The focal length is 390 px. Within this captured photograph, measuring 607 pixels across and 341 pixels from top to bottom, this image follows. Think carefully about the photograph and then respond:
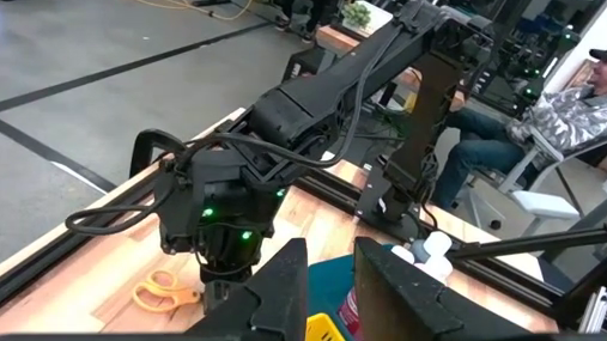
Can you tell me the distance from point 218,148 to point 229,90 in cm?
280.9

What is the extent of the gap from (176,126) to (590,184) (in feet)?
12.798

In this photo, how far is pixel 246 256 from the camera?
413 mm

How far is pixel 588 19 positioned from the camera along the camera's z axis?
4.085 metres

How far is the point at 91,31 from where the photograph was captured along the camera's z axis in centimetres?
307.6

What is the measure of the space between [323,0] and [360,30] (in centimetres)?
258.1

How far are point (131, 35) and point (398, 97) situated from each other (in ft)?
7.488

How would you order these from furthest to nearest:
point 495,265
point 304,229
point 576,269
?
1. point 576,269
2. point 495,265
3. point 304,229

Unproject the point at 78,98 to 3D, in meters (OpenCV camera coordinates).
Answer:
(-1.332, -0.424, 2.285)

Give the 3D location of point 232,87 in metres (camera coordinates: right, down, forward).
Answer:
(-0.563, -0.654, 3.112)

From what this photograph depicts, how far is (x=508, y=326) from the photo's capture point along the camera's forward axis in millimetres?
60

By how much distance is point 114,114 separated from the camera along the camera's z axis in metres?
2.290

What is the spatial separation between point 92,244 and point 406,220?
1.766 feet

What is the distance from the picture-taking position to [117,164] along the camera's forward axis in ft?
6.394

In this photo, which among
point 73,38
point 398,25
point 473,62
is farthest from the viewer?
point 73,38

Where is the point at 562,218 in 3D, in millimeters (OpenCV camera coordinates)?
(850, 158, 1266)

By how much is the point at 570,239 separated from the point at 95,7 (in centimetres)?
397.2

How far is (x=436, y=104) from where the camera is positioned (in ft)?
1.787

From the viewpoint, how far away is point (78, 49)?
9.080ft

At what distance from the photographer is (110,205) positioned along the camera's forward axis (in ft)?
1.756

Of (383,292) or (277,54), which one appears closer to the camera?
(383,292)

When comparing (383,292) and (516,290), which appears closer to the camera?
(383,292)

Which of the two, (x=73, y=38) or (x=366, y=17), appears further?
(x=73, y=38)
